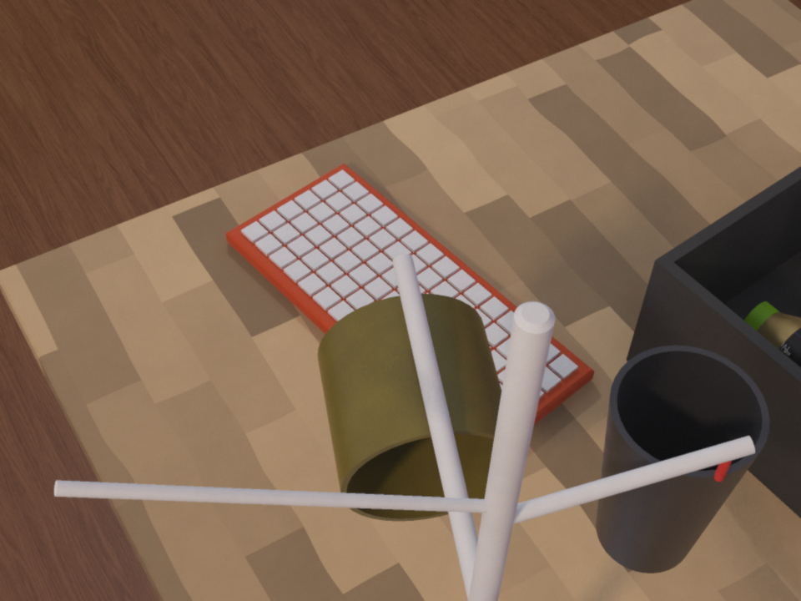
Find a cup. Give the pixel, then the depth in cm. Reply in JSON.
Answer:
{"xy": [668, 425], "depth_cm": 54.1}

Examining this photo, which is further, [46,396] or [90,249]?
[46,396]

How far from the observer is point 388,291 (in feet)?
3.163

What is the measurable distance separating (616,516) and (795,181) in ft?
1.551

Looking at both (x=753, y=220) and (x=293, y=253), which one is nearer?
(x=753, y=220)

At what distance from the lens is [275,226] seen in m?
1.005

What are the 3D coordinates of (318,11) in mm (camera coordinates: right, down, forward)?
(-151, -532, 2195)

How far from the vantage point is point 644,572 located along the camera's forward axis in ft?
1.809

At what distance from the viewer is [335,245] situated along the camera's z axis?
99.3 centimetres

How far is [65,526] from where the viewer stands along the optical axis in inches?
59.68

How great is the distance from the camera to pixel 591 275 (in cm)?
100.2

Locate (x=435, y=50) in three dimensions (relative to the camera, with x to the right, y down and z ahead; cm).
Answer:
(6.3, -44.7, 213.3)

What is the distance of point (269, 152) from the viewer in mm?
1957

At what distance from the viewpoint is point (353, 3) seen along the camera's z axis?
87.10 inches

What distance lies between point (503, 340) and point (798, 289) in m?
0.260

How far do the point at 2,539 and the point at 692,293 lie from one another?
101.6 centimetres

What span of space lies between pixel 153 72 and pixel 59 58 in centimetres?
17.1
